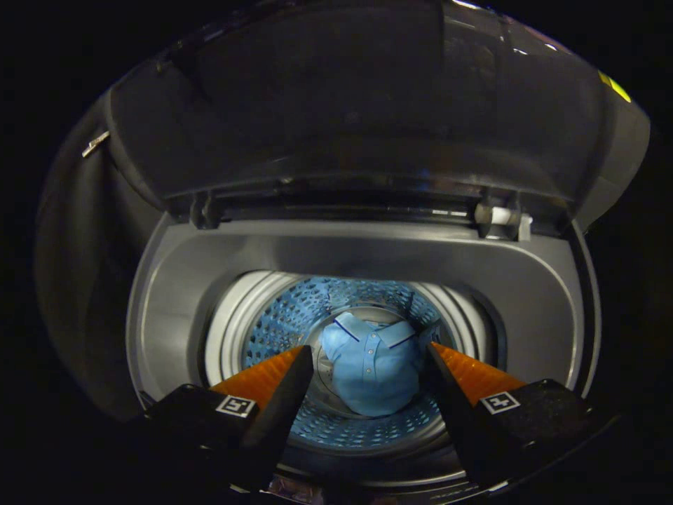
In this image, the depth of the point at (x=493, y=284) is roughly 14.0 cm.
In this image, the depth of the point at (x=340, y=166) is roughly 13.1 cm.
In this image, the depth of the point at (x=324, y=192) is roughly 15.2 cm.
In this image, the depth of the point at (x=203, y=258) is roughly 19.8 cm.
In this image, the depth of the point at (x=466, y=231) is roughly 13.0 cm.
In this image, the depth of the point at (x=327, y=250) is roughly 16.5 cm.
